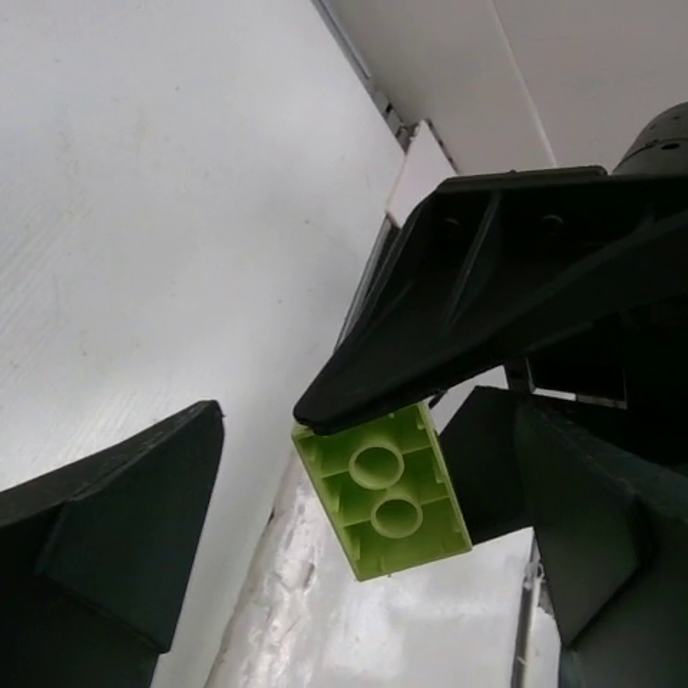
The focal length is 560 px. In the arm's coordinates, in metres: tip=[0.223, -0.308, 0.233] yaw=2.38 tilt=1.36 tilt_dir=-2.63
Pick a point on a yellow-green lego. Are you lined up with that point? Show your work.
Yellow-green lego: at (377, 473)
Going straight down, the gripper lands at: (364, 413)
Error right in the image ≈ -0.001 m
Error up in the image ≈ -0.016 m
Image right, in the arm's axes = (cos(yaw), sin(yaw)) = (cos(2.38), sin(2.38)) = (-0.724, 0.690)
Image up, in the arm's axes = (-sin(yaw), cos(yaw)) = (-0.690, -0.724)
Move = error right · image right + error up · image up = -0.001 · (-0.724, 0.690) + (-0.016) · (-0.690, -0.724) = (0.012, 0.011) m
Goal = tip + move = (0.223, -0.308) + (0.012, 0.011) = (0.235, -0.297) m
Length of the move = √(0.012² + 0.011²) = 0.016 m
Lined up (within 0.02 m)? 0.016 < 0.02, so yes
